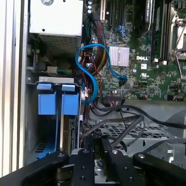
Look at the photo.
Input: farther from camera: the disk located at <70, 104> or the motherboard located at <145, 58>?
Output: The motherboard.
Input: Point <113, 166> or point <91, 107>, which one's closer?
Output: Point <113, 166>.
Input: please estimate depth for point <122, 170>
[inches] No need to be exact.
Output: 3 inches.
